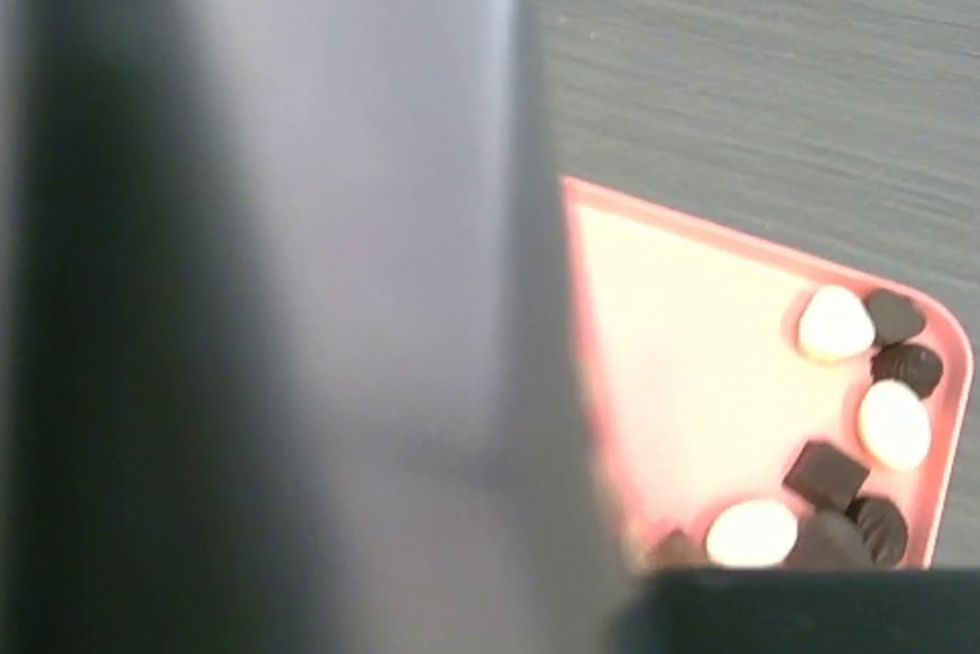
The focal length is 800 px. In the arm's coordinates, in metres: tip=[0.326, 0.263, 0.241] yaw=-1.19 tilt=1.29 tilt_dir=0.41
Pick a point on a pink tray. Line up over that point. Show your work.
Pink tray: at (708, 398)
Going straight down, the gripper lands at: (446, 600)
Offset right in the image: about 0.124 m
Offset up in the image: about 0.091 m
Image right, in the arm's axes = (cos(yaw), sin(yaw)) = (cos(-1.19), sin(-1.19)) = (0.372, -0.928)
Image up, in the arm's axes = (-sin(yaw), cos(yaw)) = (0.928, 0.372)
Move = offset right * image right + offset up * image up = 0.124 * (0.372, -0.928) + 0.091 * (0.928, 0.372) = (0.131, -0.081) m
New position = tip + move = (0.326, 0.263) + (0.131, -0.081) = (0.457, 0.182) m
Length of the move = sqrt(0.131^2 + (-0.081)^2) = 0.154 m
Lined up already (within 0.02 m)? 0.154 >= 0.02, so no
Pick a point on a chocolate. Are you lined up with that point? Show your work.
Chocolate: at (826, 475)
Going straight down, the gripper lands at: (446, 600)
Offset right in the image: about 0.165 m
Offset up in the image: about 0.049 m
Image right, in the arm's axes = (cos(yaw), sin(yaw)) = (cos(-1.19), sin(-1.19)) = (0.372, -0.928)
Image up, in the arm's axes = (-sin(yaw), cos(yaw)) = (0.928, 0.372)
Move = offset right * image right + offset up * image up = 0.165 * (0.372, -0.928) + 0.049 * (0.928, 0.372) = (0.107, -0.135) m
New position = tip + move = (0.326, 0.263) + (0.107, -0.135) = (0.433, 0.128) m
Length of the move = sqrt(0.107^2 + (-0.135)^2) = 0.172 m
Lined up (within 0.02 m)? 0.172 >= 0.02, so no
